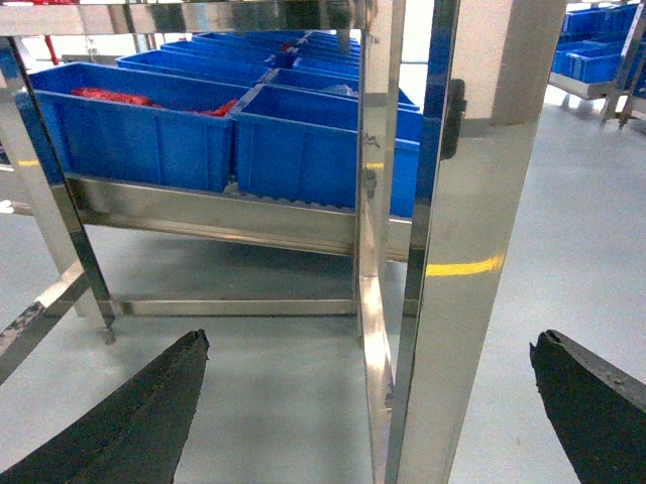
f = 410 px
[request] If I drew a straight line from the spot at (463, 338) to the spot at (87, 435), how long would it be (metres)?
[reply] 0.193 m
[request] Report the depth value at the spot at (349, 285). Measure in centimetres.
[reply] 109.7 cm
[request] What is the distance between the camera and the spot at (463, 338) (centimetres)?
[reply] 22.3 cm
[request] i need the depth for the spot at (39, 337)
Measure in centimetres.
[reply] 68.5 cm
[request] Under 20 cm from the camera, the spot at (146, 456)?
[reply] yes
